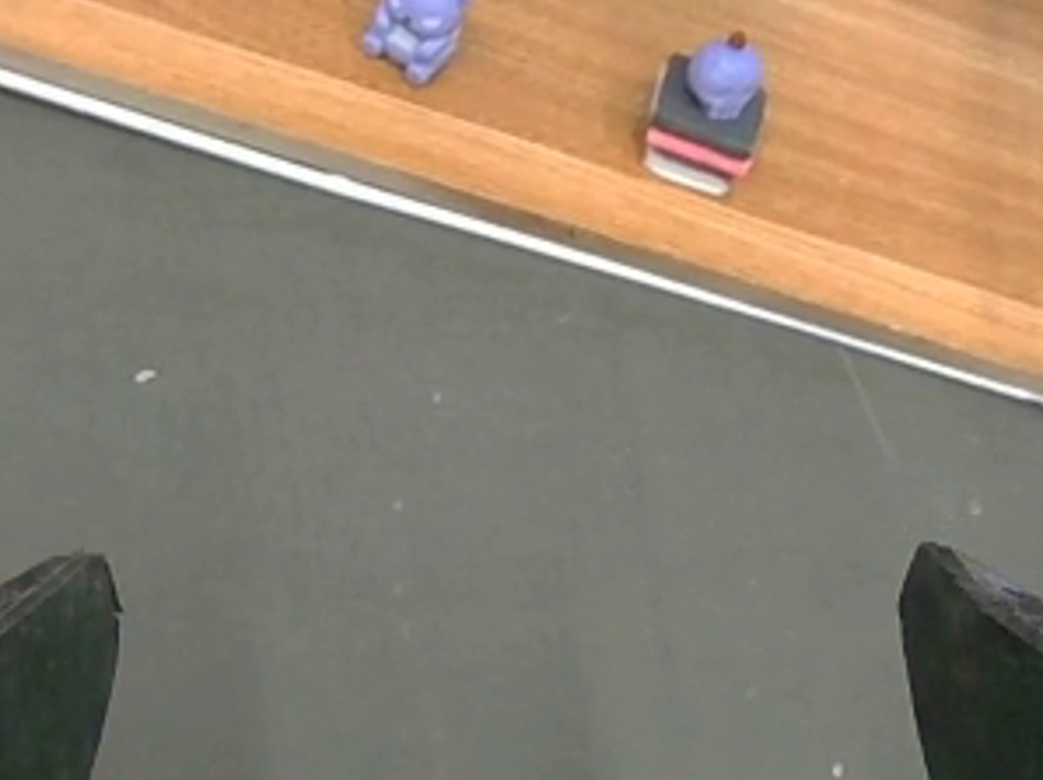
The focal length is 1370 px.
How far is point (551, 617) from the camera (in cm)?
28.9
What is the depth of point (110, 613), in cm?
15.2
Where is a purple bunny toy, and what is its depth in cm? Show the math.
Location: (418, 22)
Edge pixels: (378, 2), (458, 36)
Span in pixels = √((458 - 378)² + (36 - 2)²) = 87 px
Physical span ≈ 2.0 cm
Depth = focal length × physical span / span in pixels = 1370 × 2.0 / 87 = 31.5 cm
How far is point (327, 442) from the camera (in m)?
0.294
